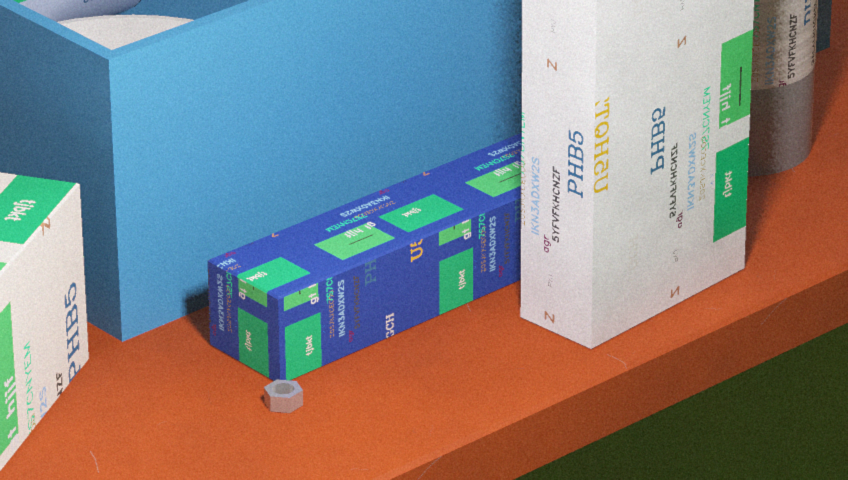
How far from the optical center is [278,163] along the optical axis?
1.534 m

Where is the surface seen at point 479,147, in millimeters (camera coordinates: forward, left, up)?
(1611, -23, 38)

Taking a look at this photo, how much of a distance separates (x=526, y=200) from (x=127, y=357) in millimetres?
164

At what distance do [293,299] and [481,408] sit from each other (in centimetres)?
8.1

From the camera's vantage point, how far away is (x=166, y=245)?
4.949 feet

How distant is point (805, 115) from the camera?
163.5 centimetres

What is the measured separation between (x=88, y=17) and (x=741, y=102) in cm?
33.6

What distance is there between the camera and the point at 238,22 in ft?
4.899

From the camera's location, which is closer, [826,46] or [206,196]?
[206,196]

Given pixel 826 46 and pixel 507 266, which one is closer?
pixel 507 266

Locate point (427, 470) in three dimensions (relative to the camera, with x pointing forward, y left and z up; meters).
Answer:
(1.434, -0.001, -0.085)

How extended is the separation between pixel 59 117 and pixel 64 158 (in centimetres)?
1.7

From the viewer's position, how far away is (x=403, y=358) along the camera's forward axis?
58.94 inches

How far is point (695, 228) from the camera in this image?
152.6 cm

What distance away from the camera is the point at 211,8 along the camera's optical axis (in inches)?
70.08

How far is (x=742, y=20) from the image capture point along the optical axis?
150.4 centimetres

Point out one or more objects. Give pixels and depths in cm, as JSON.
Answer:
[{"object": "nut", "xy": [283, 396], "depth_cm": 145.8}]

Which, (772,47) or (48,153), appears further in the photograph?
(772,47)
